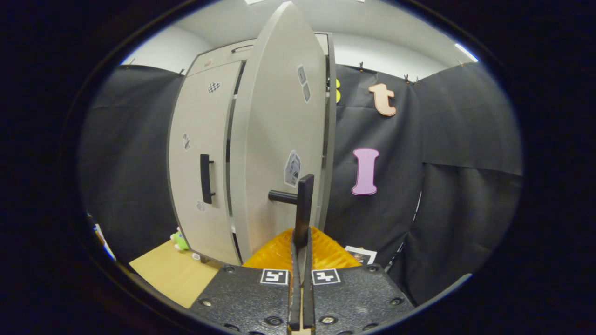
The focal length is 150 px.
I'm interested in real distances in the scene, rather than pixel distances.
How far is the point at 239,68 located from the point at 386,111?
862 mm

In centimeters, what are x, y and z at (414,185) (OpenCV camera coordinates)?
(76.8, 11.1, 77.8)

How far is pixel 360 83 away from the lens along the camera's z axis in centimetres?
77.3

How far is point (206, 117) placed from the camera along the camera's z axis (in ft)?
1.097

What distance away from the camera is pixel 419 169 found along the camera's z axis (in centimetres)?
75.9

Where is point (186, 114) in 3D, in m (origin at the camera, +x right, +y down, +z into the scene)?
(-0.357, -0.204, 0.338)

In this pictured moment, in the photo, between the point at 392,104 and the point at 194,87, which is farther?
the point at 392,104

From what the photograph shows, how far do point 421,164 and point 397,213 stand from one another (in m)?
0.408

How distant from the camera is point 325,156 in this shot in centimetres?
31.2

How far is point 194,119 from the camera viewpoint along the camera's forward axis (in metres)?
0.338

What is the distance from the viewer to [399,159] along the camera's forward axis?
785 millimetres

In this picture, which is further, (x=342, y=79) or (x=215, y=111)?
(x=342, y=79)

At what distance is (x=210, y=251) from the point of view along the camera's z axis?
0.428m

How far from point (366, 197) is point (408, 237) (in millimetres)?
586

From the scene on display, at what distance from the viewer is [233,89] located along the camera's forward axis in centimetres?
32.1

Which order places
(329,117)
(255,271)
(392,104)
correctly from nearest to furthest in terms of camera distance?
(255,271) < (329,117) < (392,104)

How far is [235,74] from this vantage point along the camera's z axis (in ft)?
1.021

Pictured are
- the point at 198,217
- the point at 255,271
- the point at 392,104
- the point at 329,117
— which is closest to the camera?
the point at 255,271

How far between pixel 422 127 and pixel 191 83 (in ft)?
4.191

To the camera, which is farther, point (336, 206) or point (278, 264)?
point (336, 206)

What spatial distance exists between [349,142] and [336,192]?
34.1 centimetres

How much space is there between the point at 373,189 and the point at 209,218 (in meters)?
0.852

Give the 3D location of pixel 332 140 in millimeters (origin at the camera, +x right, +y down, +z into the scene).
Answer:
(70, -74, 308)
